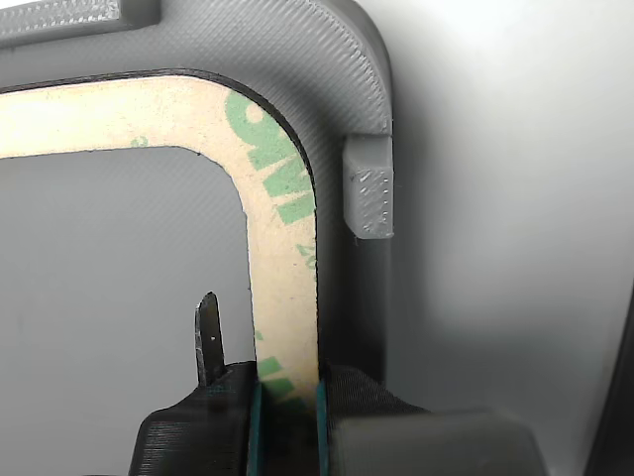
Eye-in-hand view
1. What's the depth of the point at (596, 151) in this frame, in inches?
Depth: 7.0 inches.
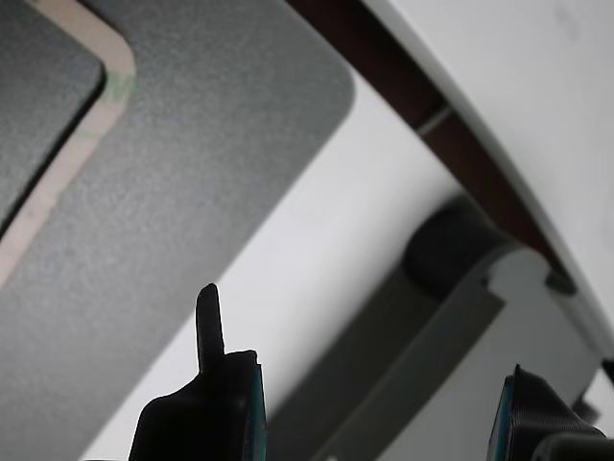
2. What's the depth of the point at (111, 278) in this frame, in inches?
Depth: 10.3 inches.
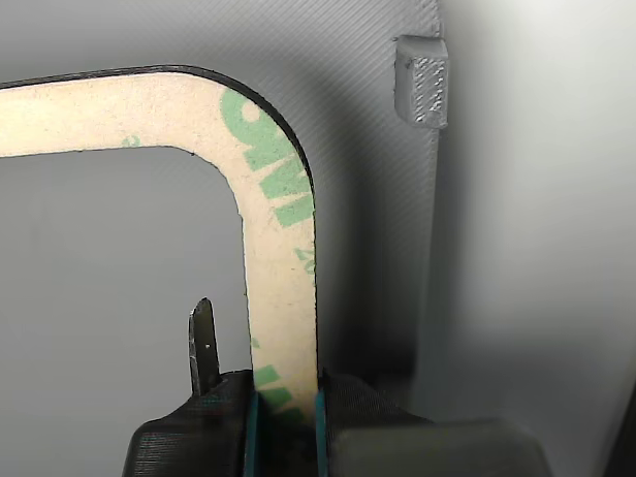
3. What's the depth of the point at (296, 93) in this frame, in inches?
Depth: 5.2 inches.
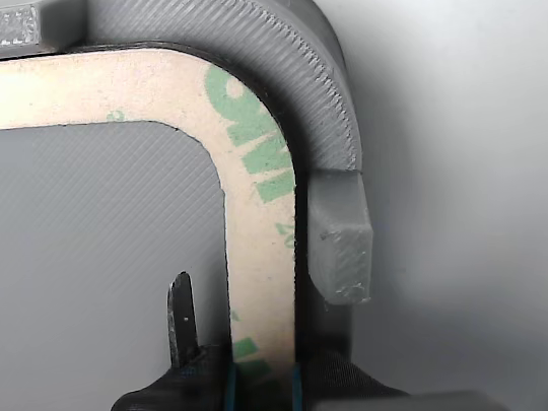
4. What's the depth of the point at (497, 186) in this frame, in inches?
Depth: 6.6 inches.
